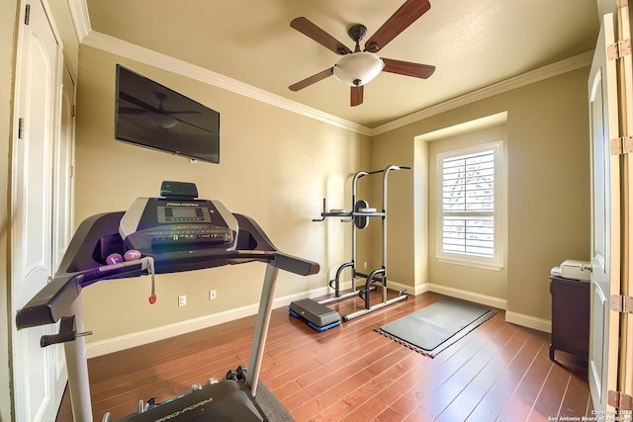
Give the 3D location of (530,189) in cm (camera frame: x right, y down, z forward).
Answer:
(242, -25, 277)

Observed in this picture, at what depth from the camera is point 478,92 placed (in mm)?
3172

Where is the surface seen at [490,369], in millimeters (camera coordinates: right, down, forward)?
(1431, 1304, 2023)

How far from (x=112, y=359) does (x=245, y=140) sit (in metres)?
2.51

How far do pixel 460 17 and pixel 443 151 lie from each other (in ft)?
7.57

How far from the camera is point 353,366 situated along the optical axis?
2068 millimetres

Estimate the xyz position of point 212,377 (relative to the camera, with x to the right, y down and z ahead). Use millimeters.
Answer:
(-809, 1289, 1904)

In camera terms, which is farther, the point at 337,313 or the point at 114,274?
the point at 337,313

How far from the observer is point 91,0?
1832 mm

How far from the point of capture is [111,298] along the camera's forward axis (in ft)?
7.23

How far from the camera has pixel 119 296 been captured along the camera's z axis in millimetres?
2236

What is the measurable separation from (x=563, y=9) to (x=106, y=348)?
4.67 metres

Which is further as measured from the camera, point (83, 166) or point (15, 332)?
point (83, 166)

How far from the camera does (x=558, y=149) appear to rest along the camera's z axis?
2592mm

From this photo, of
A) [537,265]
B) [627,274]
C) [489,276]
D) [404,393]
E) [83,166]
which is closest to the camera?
[627,274]

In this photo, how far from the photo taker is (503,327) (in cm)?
276

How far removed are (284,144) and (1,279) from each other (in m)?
2.85

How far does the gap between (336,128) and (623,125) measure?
10.6 feet

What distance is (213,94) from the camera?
2.82m

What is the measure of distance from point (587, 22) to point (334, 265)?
12.1 feet

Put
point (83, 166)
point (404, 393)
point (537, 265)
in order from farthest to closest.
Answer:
point (537, 265)
point (83, 166)
point (404, 393)

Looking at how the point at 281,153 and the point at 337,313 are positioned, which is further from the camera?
the point at 281,153

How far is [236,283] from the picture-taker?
9.70ft
